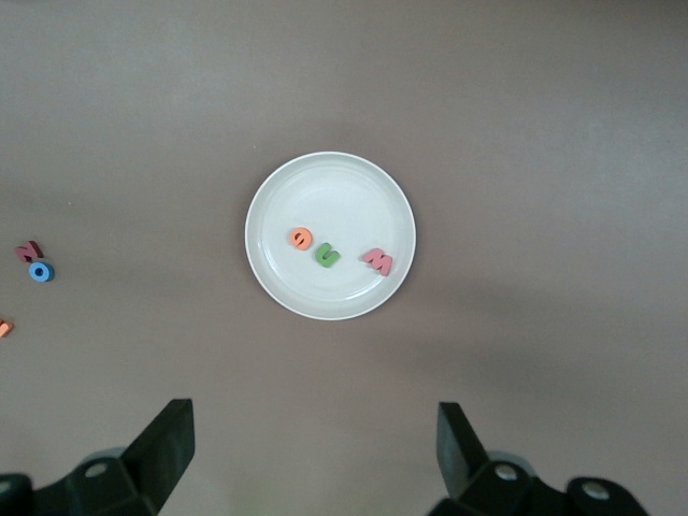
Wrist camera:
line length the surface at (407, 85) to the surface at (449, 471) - 43 cm
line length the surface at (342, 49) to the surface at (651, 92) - 35 cm
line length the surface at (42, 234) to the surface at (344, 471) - 50 cm
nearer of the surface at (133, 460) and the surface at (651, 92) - the surface at (133, 460)
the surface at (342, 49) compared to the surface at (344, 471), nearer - the surface at (342, 49)
